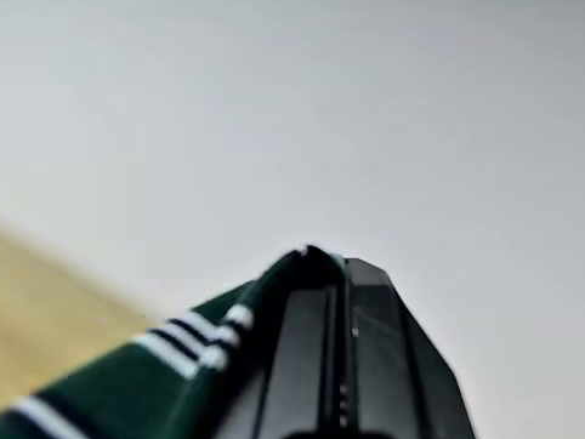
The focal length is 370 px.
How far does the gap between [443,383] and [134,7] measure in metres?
0.61

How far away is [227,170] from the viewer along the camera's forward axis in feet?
1.62

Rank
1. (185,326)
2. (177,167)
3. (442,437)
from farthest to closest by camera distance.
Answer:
(177,167) > (185,326) > (442,437)

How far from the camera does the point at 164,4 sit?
504 millimetres

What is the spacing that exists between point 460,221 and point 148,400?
370 millimetres

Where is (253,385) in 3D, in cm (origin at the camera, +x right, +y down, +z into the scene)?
(-0.7, 2.8, 6.1)

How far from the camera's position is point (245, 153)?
479 millimetres

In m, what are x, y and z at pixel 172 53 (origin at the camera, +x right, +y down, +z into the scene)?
(-0.157, -0.218, 0.506)

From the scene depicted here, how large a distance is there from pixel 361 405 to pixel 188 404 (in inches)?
1.12

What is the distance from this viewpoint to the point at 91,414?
0.202 ft

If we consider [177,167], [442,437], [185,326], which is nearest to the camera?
[442,437]

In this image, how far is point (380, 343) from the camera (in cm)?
6.2

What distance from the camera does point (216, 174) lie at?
50.0 centimetres

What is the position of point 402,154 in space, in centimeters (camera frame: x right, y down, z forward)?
(11.8, -6.9, 39.4)

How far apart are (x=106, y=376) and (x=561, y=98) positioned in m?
0.40

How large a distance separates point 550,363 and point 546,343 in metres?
0.02

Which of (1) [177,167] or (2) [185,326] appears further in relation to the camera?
(1) [177,167]

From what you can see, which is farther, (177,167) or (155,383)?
(177,167)

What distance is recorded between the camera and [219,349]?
67 millimetres

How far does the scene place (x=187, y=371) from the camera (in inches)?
2.59

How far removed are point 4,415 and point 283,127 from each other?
1.366 feet

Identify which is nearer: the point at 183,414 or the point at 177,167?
the point at 183,414

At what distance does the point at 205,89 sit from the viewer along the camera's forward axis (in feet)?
1.62
